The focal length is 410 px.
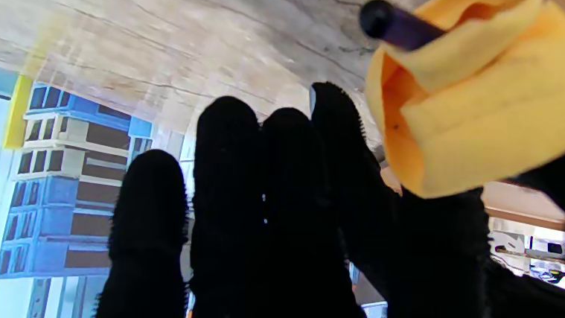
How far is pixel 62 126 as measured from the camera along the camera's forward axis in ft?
1.321

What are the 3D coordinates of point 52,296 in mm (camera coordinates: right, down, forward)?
(-208, 125, 392)

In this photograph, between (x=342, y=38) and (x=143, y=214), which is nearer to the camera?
(x=143, y=214)

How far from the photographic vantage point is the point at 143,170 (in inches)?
4.60

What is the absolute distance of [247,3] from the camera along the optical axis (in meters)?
0.157

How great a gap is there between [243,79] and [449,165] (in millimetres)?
182

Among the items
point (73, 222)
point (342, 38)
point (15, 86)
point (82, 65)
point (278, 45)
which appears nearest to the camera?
point (342, 38)

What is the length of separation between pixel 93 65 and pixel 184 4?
14.8 centimetres

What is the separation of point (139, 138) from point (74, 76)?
0.137 m

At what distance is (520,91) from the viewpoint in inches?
2.77

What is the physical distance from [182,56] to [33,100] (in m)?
0.229

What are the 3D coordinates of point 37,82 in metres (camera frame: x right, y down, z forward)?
(-0.220, -0.070, 0.382)

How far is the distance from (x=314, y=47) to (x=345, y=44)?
0.051 ft

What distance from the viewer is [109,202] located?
43.4 centimetres

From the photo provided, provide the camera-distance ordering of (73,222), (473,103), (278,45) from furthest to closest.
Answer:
1. (73,222)
2. (278,45)
3. (473,103)

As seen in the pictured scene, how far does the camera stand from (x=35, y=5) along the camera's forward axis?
0.209 m

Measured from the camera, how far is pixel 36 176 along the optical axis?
0.385m

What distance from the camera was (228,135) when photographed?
0.111m

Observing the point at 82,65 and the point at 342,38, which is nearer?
the point at 342,38

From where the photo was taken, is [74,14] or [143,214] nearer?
[143,214]

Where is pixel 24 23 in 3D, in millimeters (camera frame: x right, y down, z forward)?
(-145, -77, 238)

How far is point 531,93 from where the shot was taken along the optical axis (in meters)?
0.070

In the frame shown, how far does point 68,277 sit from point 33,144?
0.128 meters
